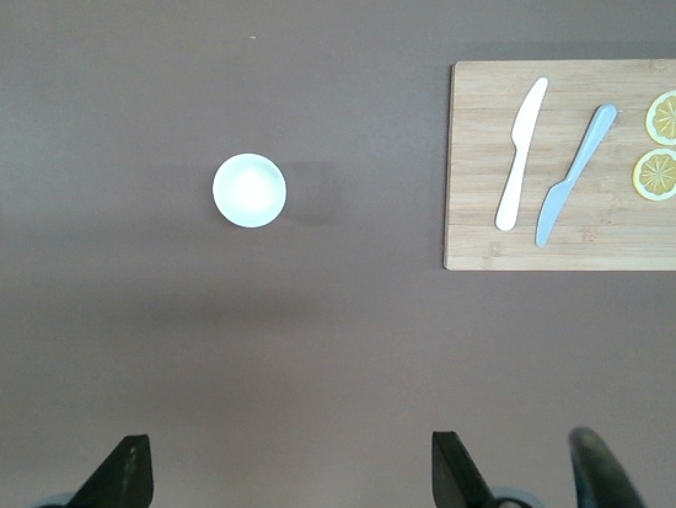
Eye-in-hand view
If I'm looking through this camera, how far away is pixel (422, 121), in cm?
~55.8 cm

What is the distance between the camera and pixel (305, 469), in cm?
~62.8 cm

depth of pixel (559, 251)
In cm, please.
~57.3 cm

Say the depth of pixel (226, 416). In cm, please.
~61.6 cm

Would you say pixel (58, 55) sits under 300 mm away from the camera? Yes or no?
no

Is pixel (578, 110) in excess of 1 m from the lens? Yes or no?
no

